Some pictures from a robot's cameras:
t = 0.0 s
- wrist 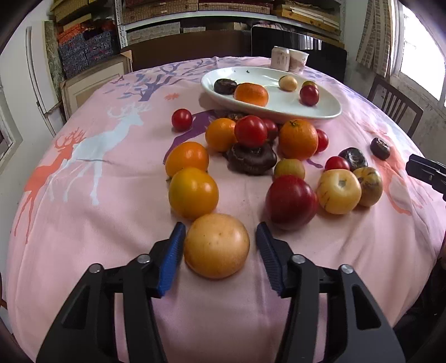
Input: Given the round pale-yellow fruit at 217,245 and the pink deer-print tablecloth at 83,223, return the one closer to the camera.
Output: round pale-yellow fruit
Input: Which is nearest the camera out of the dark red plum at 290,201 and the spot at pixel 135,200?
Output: dark red plum at 290,201
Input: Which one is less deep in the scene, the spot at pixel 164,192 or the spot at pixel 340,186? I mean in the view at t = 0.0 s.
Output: spot at pixel 340,186
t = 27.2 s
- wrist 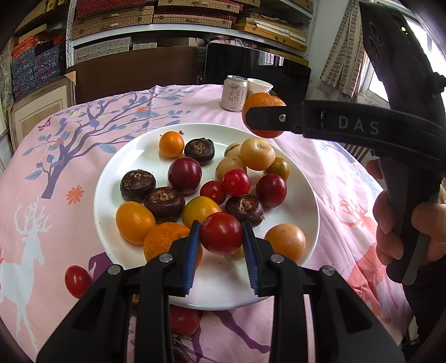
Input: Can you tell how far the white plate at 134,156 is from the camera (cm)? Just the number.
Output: 21
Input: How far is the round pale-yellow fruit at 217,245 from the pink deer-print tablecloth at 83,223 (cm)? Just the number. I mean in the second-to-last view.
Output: 13
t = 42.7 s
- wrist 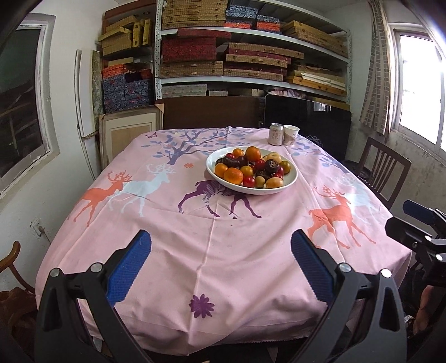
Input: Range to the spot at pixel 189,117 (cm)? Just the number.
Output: 138
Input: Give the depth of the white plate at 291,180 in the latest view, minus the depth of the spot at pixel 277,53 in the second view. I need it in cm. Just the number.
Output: -59
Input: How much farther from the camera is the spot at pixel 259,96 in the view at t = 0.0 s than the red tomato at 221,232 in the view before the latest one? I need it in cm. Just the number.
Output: 9
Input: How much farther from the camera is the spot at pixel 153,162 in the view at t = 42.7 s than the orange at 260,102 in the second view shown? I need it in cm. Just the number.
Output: 40
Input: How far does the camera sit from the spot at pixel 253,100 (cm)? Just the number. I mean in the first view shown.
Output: 20
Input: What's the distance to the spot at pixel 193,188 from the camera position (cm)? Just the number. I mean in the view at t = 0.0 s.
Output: 11
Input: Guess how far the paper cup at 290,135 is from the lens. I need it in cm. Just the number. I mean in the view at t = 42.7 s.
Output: 68
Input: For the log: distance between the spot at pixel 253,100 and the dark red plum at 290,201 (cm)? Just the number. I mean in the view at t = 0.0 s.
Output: 15
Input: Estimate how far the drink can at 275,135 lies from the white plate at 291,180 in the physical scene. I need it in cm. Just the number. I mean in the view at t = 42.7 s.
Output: 33
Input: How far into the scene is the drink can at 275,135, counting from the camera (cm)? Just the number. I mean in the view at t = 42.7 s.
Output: 69
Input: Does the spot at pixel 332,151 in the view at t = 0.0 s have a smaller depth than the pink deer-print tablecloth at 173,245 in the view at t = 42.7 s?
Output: Yes.
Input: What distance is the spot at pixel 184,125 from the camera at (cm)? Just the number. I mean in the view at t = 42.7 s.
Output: 141
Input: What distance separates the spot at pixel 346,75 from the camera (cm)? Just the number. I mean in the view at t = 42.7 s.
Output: 120
